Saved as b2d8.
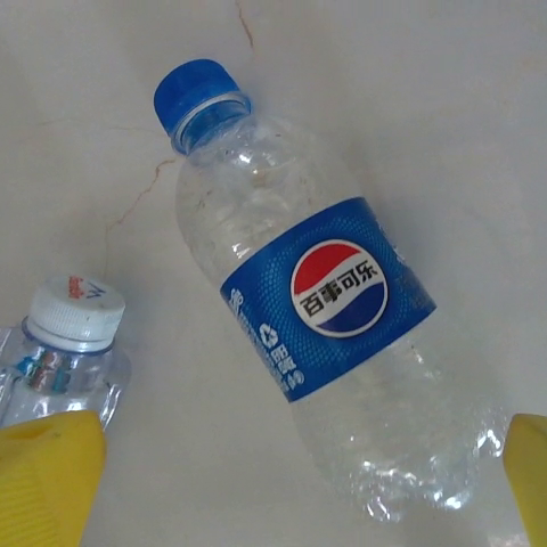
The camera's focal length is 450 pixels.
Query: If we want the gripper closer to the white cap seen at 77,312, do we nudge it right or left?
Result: left
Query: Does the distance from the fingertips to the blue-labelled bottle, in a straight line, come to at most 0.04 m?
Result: no
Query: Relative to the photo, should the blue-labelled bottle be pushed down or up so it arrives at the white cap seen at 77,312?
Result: down
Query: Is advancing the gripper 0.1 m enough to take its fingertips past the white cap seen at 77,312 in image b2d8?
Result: yes
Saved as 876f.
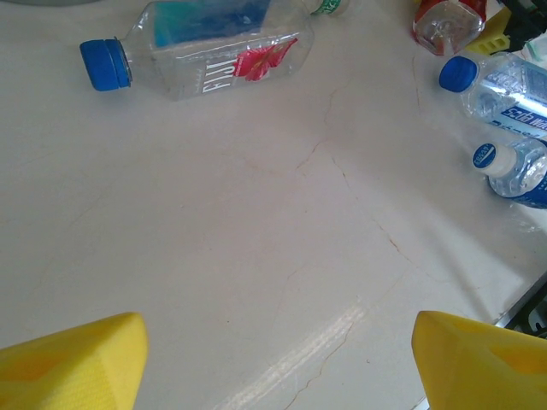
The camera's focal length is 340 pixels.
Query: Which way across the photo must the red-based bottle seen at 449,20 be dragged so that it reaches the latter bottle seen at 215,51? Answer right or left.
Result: left
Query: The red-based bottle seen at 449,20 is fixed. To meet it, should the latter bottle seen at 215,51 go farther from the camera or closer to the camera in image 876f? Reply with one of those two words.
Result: farther
